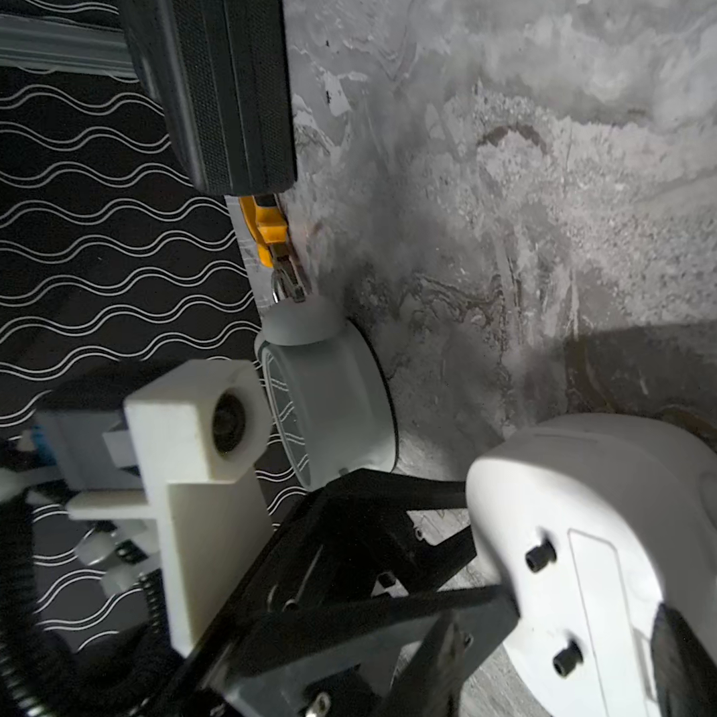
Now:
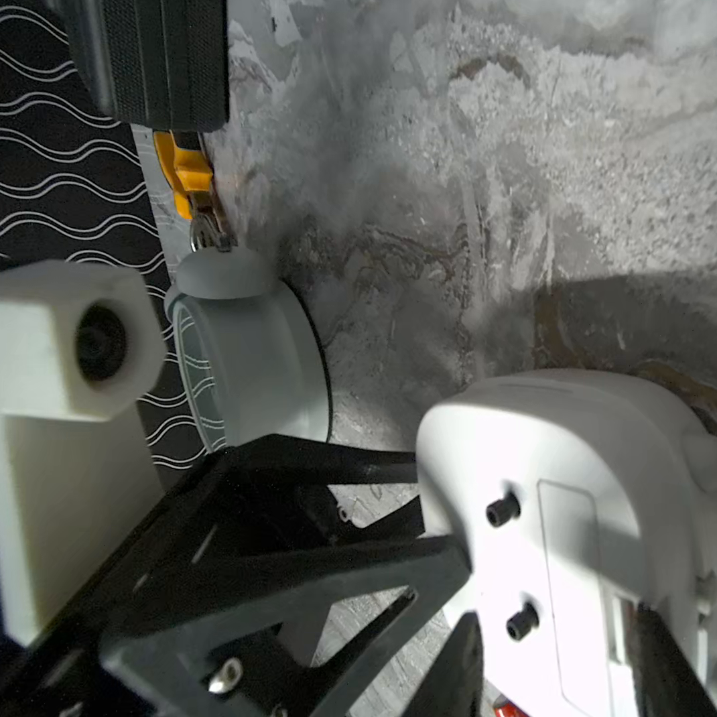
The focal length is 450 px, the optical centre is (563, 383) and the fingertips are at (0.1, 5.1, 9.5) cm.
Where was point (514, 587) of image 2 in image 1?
[558, 625]
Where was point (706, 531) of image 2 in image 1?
out of view
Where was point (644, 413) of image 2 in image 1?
[663, 462]
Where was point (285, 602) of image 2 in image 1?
[364, 645]
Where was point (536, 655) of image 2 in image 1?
[583, 691]
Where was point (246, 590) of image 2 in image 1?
[332, 636]
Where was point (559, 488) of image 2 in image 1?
[586, 537]
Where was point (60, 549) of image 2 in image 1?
[207, 579]
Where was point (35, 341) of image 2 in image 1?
[187, 430]
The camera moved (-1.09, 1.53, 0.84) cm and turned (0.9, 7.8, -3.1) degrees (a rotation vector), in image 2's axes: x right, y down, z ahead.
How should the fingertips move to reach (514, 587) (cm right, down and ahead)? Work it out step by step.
Match in image 1: (558, 625)
Lens distortion: small, but non-square pixels can throw off triangulation
Depth ≈ 12.3 cm
Right of the camera ≈ -1.3 cm
Down from the camera ≈ 5.2 cm
Offset = (right, down, depth) − fingertips = (-1.3, 5.2, 12.3) − (0.1, 5.1, 9.5) = (-1.4, 0.1, 2.8) cm
Would closing now pinch that exact spot? no
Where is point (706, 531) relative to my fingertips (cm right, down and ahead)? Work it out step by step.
Match in image 1: out of view, so can't triangulate
Depth ≈ 10.6 cm
Right of the camera ≈ 3.4 cm
Down from the camera ≈ 3.3 cm
Offset = (right, down, depth) − fingertips = (3.4, 3.3, 10.6) − (0.1, 5.1, 9.5) = (3.3, -1.8, 1.1) cm
Would closing now pinch that exact spot? no
